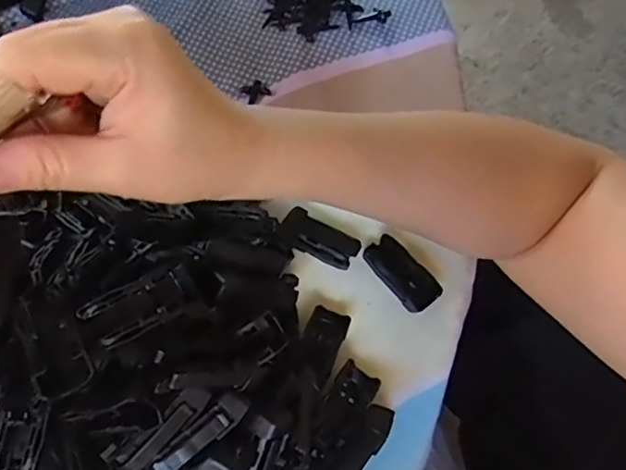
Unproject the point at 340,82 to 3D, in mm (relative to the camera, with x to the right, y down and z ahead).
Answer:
(19, -103, 388)

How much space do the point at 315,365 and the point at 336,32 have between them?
0.257 m

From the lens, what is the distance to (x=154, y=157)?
209mm

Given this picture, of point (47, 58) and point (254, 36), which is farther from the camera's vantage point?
point (254, 36)

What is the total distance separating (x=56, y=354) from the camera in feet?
0.698

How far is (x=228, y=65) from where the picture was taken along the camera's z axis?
416 millimetres

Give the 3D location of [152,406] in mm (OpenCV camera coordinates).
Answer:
(-62, 66, 219)

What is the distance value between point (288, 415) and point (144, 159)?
0.408 ft

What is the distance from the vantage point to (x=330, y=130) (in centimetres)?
26.6

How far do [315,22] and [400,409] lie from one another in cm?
28.5

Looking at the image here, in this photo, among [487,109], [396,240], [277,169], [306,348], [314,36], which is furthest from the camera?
[487,109]

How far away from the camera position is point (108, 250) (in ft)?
0.822

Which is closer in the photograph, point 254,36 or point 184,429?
point 184,429

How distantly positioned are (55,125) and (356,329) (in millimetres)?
183

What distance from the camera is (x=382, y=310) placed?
12.68 inches

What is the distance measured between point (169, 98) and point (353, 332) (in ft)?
0.551

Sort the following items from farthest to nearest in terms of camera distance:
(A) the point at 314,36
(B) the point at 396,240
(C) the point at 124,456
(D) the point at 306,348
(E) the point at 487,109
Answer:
1. (E) the point at 487,109
2. (A) the point at 314,36
3. (B) the point at 396,240
4. (D) the point at 306,348
5. (C) the point at 124,456

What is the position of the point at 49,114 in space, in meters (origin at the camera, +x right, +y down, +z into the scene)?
(-0.103, -0.047, 0.220)

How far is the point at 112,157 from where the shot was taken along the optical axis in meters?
0.204

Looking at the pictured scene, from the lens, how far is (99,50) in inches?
7.47

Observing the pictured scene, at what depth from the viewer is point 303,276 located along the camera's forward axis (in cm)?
33.0

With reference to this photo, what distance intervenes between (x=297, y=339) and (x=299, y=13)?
26.0 cm

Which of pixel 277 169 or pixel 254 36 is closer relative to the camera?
pixel 277 169
